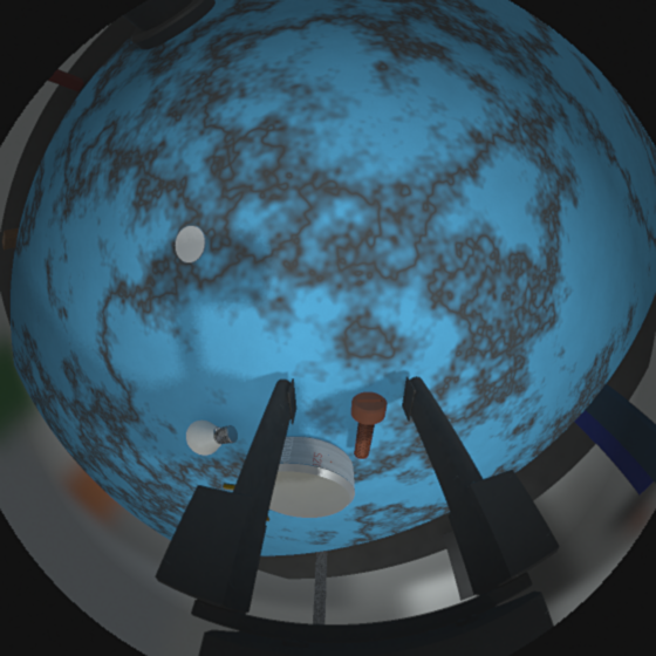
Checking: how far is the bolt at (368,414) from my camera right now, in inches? 5.1
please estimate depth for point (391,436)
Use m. 0.164
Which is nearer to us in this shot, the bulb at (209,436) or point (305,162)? point (305,162)
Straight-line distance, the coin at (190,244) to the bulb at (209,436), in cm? 13.3
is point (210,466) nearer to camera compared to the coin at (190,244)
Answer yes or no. no
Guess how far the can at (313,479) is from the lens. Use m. 0.135
